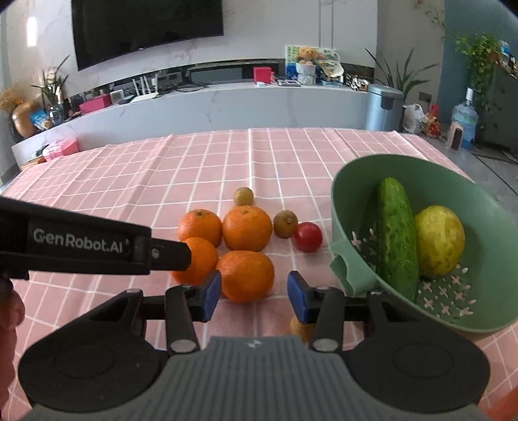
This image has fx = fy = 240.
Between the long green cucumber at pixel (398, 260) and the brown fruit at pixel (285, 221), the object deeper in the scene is the brown fruit.
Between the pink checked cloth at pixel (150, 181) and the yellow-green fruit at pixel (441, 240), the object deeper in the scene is the pink checked cloth.
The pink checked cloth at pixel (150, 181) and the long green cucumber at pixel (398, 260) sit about 0.34 m from each other.
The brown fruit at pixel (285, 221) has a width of 0.02 m.
